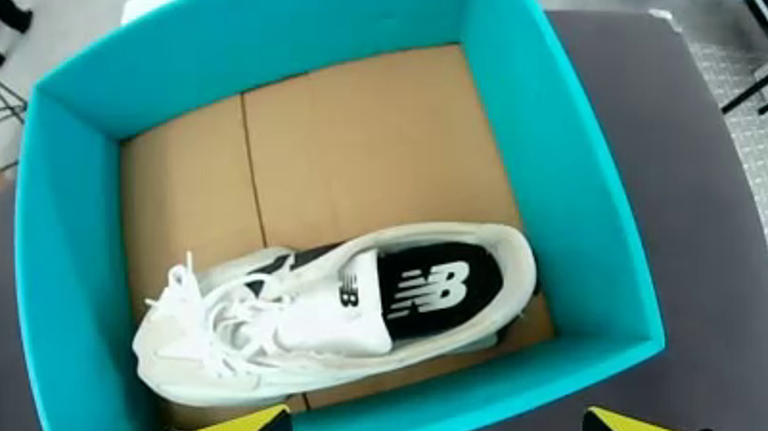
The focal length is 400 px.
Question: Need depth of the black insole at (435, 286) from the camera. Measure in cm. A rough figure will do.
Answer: roughly 27cm

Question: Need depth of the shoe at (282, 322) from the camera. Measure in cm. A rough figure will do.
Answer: roughly 21cm

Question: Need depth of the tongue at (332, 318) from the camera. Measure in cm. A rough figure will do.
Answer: roughly 20cm

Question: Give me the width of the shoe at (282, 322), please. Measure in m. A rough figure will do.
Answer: roughly 0.07m

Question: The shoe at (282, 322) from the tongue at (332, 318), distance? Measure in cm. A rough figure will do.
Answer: roughly 3cm

